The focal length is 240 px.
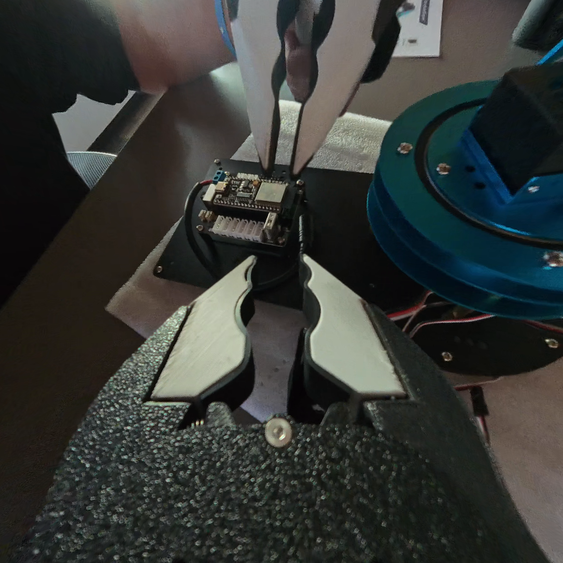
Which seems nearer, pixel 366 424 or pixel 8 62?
pixel 366 424

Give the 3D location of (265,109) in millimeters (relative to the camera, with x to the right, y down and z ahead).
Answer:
(-8, -80, 109)

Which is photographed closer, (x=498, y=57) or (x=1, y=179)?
(x=1, y=179)

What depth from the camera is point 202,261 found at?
0.17 metres

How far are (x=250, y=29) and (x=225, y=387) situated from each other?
0.15 metres

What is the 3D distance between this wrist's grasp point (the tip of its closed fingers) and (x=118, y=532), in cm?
12.9

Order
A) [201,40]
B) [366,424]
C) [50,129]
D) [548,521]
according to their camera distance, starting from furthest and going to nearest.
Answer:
1. [201,40]
2. [50,129]
3. [548,521]
4. [366,424]

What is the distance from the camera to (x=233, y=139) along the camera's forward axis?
0.26 m

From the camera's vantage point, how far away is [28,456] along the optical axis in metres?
0.15

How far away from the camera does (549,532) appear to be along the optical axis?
0.11m

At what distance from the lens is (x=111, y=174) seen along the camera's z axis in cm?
25.8

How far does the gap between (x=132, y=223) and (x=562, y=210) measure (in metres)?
0.28

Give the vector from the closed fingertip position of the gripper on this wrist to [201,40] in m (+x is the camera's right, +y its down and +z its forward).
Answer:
(-0.091, -0.261, 0.118)

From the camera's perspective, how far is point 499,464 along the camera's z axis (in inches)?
4.79

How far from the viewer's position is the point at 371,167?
0.688 feet

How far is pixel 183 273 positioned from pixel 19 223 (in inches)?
6.39

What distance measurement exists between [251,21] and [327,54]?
37 mm

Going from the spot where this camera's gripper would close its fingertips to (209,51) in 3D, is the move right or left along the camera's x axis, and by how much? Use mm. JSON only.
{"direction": "left", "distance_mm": 84}

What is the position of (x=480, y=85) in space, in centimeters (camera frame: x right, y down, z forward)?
(10.3, -10.1, 12.2)

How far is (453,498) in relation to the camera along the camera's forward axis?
4.2 cm

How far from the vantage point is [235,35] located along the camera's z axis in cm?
10.7

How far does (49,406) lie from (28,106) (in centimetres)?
26.5

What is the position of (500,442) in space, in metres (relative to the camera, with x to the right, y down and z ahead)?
(0.116, 0.085, 0.125)

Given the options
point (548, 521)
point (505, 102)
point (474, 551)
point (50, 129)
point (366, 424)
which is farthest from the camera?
point (50, 129)

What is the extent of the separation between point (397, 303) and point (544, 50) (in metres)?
0.35

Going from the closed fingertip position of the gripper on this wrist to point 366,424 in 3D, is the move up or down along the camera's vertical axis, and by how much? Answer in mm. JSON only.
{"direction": "down", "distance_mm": 52}

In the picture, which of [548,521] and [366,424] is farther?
[548,521]
